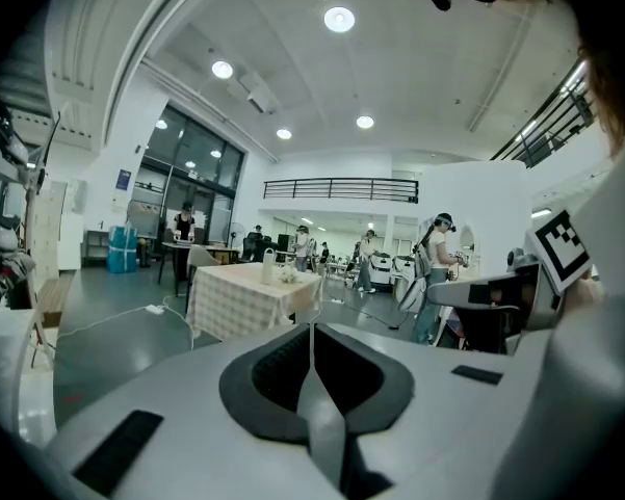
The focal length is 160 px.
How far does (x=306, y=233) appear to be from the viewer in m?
4.118

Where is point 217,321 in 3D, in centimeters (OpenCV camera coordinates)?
(-58.1, 44.5, 83.2)

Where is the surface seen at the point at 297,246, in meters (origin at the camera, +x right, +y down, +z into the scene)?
(-0.385, -0.082, 4.126)

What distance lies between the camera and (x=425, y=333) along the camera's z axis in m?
1.552

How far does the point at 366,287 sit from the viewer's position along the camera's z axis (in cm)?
401.6

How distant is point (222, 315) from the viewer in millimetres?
819

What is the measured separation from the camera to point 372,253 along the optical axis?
13.691 feet

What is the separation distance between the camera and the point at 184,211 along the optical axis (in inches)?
85.93

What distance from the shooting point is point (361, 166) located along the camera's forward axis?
521.2 centimetres

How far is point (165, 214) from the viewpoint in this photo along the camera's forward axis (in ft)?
10.954

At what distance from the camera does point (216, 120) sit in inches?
146.37
